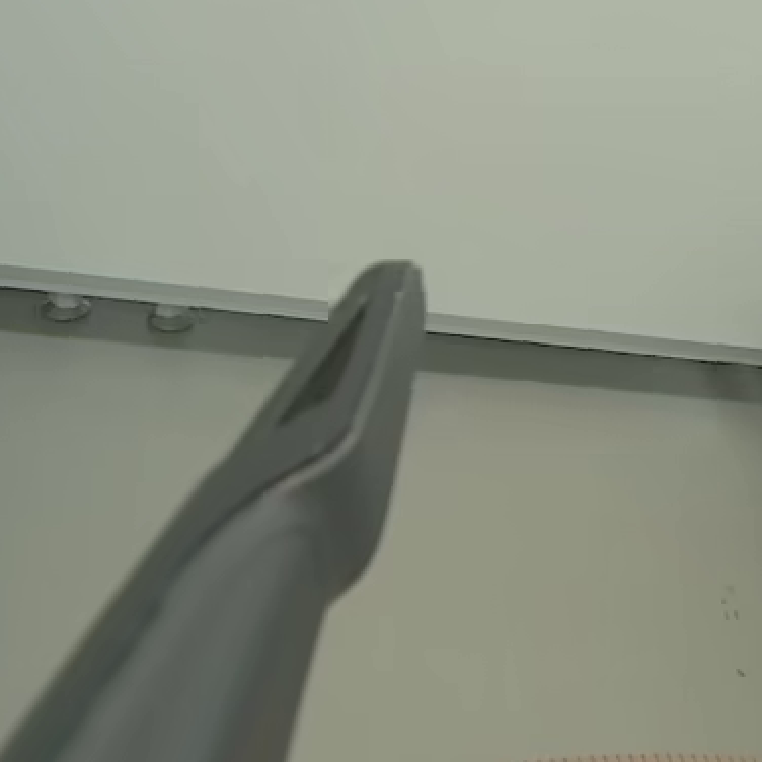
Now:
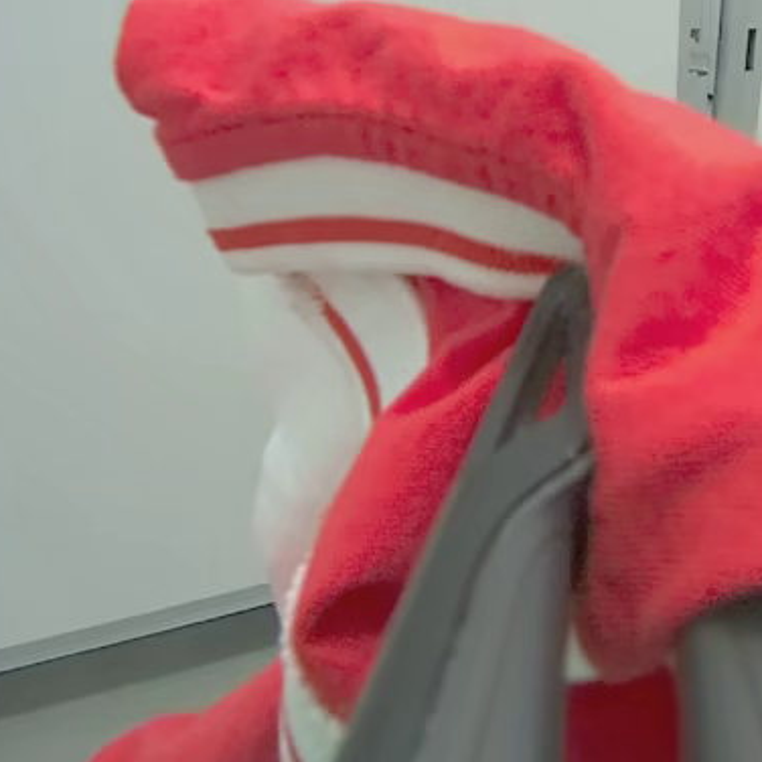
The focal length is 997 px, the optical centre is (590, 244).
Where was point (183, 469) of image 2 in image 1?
[413, 190]
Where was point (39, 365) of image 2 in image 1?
[330, 57]
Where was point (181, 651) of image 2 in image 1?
hidden
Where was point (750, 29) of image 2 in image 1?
out of view
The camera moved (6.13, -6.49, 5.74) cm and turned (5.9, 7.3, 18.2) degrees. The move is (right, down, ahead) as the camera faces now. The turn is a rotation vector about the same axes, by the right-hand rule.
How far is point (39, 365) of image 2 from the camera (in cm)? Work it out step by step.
In image 1: (330, 57)
Lens distortion: too large to triangulate
Depth by eye: about 65.9 cm
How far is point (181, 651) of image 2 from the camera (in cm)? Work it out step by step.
In image 1: hidden, so can't triangulate
Depth by eye: about 81.6 cm
